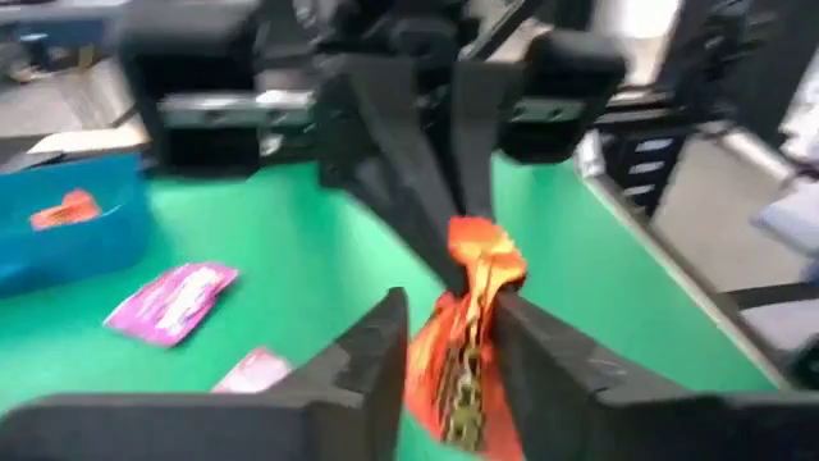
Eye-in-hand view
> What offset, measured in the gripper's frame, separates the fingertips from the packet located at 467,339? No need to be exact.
right by 0 cm, down by 0 cm, back by 1 cm
